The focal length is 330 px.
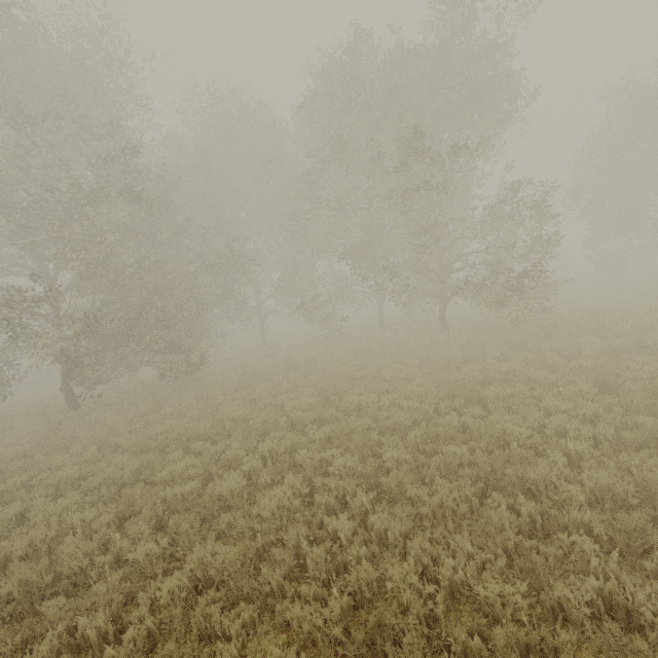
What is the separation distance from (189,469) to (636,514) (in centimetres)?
815

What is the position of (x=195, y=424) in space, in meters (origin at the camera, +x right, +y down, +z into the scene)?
(-4.57, 3.27, 11.30)

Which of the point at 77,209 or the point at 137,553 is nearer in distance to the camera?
the point at 137,553

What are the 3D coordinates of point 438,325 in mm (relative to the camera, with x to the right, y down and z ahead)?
(6620, -218, 19891)

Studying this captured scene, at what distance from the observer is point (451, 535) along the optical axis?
452cm

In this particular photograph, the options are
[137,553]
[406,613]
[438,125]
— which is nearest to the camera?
[406,613]

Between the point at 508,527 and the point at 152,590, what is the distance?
5019 mm

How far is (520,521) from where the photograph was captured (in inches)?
175

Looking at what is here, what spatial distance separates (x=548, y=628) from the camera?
3.40m

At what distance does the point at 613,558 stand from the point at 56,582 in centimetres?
781

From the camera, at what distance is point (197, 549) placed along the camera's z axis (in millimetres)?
4859

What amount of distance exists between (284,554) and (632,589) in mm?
3929

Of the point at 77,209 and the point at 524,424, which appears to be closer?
the point at 524,424

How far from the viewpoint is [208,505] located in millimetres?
6242

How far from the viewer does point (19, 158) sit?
12.1 meters

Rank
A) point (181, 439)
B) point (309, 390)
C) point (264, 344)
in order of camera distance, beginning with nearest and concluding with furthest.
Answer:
point (181, 439) → point (309, 390) → point (264, 344)

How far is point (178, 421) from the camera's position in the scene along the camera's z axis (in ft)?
36.7

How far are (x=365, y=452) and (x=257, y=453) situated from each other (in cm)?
257

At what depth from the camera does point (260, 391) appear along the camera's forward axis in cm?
1246

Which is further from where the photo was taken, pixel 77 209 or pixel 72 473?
pixel 77 209

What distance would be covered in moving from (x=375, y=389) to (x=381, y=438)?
120 inches

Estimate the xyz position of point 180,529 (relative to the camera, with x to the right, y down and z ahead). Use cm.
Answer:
(-238, 322, 527)

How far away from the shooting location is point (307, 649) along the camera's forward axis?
11.3 ft
